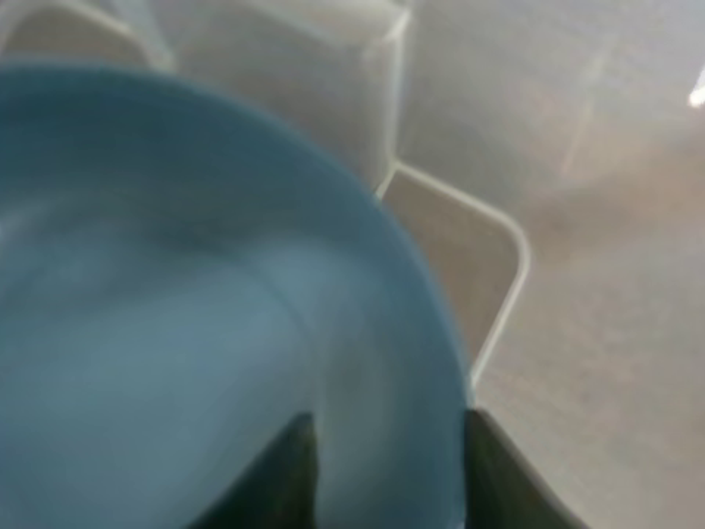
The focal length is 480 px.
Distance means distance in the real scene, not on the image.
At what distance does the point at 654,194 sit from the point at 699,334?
0.07m

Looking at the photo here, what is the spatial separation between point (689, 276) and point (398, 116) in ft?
0.48

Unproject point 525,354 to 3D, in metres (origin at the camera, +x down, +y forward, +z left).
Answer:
(0.038, 0.199, -0.074)

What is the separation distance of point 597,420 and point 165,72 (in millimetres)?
238

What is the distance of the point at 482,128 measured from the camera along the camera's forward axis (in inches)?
8.23

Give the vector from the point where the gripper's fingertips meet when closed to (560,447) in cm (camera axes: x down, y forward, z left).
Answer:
(4.2, 10.0, -8.3)

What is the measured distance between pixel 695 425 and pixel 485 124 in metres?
0.16

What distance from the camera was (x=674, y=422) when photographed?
196mm

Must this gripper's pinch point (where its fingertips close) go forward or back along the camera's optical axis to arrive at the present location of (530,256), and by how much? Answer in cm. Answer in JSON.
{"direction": "forward", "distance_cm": 10.8}

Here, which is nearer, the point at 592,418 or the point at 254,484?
the point at 254,484

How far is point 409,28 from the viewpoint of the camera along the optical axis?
21.4 centimetres

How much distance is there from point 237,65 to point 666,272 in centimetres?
21.0

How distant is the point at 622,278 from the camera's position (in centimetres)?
20.2

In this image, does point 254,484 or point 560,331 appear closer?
point 254,484

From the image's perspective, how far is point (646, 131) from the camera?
209 mm

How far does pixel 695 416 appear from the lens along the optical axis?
19.7 cm

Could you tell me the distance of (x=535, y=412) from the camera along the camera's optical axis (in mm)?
197

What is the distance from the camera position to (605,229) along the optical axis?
8.06 inches

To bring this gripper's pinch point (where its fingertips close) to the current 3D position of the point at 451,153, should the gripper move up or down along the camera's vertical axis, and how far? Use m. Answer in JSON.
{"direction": "up", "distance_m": 0.083}

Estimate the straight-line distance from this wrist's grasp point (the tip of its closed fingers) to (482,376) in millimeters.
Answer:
115

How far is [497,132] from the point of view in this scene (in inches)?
8.23

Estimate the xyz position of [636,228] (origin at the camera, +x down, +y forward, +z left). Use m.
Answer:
(-0.016, 0.205, -0.127)

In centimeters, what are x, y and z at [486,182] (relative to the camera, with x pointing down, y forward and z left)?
(-3.6, 20.7, -5.9)

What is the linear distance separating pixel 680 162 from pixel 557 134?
5.9cm
